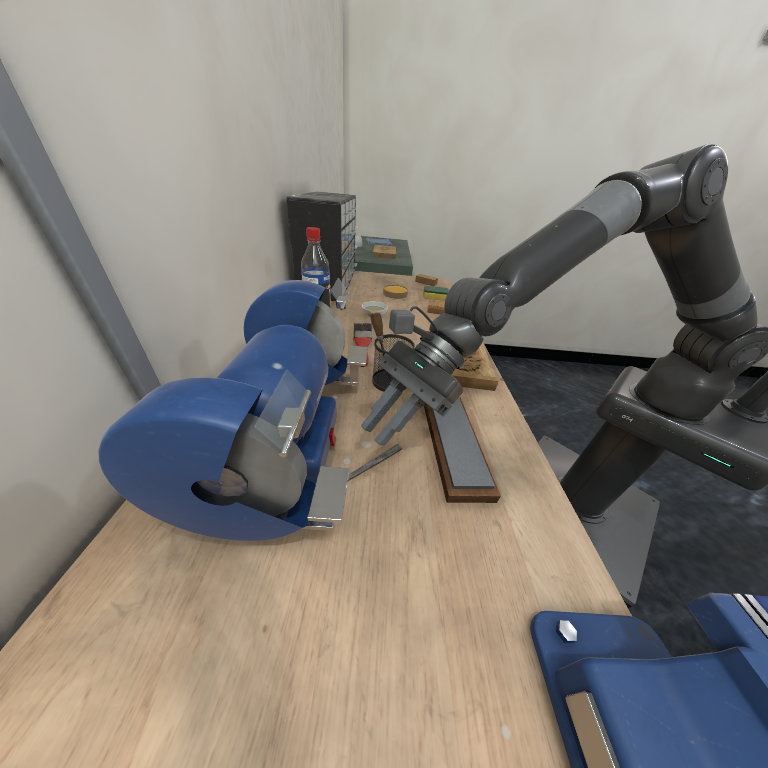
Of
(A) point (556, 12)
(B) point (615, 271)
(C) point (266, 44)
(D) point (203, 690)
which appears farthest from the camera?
(B) point (615, 271)

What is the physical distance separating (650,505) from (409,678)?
133.3 cm

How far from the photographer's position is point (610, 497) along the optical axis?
94.6 cm

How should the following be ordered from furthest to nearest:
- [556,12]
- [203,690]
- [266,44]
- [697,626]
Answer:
[556,12] > [697,626] > [266,44] > [203,690]

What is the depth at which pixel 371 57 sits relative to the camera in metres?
1.529

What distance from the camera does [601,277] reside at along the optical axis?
217.1cm

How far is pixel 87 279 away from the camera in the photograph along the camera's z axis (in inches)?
11.68

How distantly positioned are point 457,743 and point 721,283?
78.9 centimetres

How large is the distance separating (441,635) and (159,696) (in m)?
0.252

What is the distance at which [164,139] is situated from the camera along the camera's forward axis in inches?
15.75

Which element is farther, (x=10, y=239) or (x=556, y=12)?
(x=556, y=12)

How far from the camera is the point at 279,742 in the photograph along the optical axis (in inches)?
8.72

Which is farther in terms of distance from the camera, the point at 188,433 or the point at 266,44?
the point at 266,44

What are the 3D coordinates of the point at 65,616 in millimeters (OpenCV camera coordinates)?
(-309, 226, 271)

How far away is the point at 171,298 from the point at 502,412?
2.033 ft

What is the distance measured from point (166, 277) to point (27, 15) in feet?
0.792

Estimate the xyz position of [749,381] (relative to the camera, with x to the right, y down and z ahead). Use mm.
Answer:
(3371, -23, 2579)

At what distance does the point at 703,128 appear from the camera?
1.658m

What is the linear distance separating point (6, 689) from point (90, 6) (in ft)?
2.141

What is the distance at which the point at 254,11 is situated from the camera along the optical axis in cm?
60.9

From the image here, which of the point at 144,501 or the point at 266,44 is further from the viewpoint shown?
the point at 266,44

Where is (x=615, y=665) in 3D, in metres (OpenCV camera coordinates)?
(0.182, 0.221, 0.220)

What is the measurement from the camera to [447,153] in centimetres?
175.9
